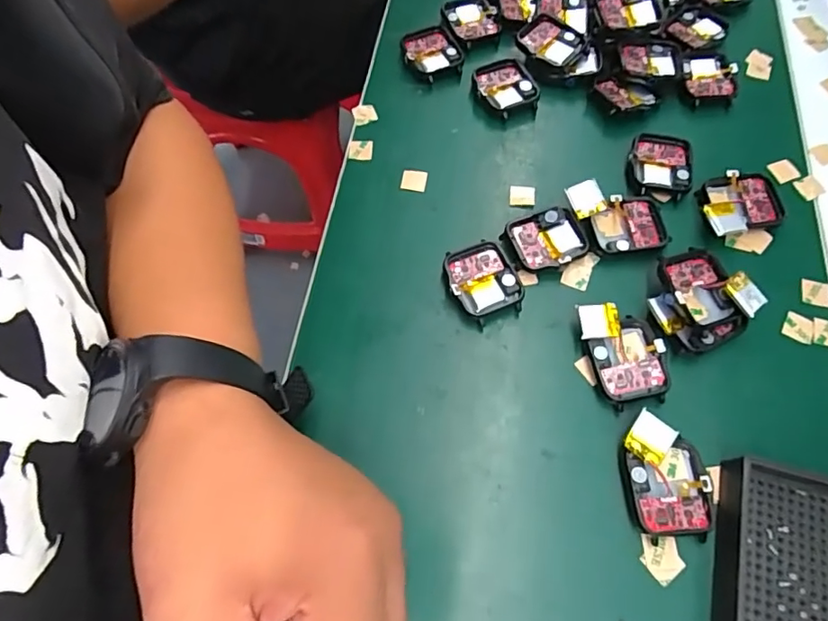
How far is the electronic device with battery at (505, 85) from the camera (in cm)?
38.1
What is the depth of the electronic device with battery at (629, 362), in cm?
29.2
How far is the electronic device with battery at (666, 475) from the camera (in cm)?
26.4
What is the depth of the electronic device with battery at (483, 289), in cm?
31.6
